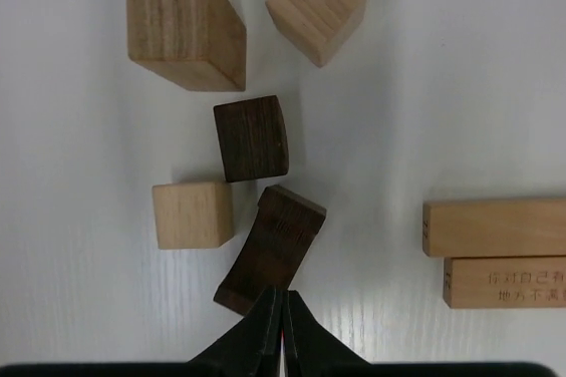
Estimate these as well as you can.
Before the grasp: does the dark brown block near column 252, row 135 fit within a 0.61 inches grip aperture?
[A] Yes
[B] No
[B] No

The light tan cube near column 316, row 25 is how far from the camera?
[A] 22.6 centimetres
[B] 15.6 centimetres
[B] 15.6 centimetres

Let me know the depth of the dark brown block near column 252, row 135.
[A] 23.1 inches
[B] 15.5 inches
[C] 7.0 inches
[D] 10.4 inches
[C] 7.0 inches

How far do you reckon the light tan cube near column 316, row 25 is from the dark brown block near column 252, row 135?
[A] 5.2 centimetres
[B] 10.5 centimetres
[A] 5.2 centimetres

